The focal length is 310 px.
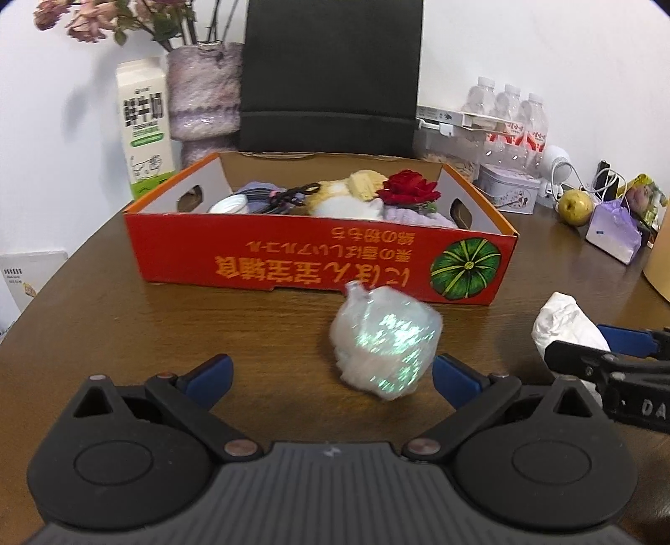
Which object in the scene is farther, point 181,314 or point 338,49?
point 338,49

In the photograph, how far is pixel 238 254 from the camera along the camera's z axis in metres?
0.230

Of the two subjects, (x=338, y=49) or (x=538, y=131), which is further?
(x=538, y=131)

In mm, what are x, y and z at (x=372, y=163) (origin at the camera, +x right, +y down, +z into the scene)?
(52, -155, 396)

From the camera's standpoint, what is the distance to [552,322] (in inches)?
6.51

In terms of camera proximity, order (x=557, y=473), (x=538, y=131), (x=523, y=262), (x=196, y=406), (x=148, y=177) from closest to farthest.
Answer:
1. (x=557, y=473)
2. (x=196, y=406)
3. (x=523, y=262)
4. (x=148, y=177)
5. (x=538, y=131)

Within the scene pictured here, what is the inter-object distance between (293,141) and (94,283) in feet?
1.046

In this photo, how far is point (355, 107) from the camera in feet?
1.279

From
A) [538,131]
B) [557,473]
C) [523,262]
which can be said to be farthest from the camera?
[538,131]

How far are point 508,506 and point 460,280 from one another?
212 millimetres

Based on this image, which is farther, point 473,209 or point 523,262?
point 523,262

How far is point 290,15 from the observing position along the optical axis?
1.018 ft

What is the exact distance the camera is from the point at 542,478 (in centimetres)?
4.1

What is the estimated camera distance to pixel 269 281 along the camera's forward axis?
0.245 metres

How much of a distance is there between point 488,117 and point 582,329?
0.340m

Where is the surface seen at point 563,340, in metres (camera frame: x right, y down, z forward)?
(0.144, 0.038, 0.154)

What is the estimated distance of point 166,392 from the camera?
8.0 cm

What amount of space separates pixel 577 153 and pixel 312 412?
769mm

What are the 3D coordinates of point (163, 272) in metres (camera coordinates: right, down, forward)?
(-0.149, -0.006, 0.246)

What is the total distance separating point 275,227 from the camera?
8.44 inches

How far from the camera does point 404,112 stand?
38.7cm

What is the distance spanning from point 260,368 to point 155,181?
35.3cm

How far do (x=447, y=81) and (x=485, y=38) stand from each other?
0.420 feet
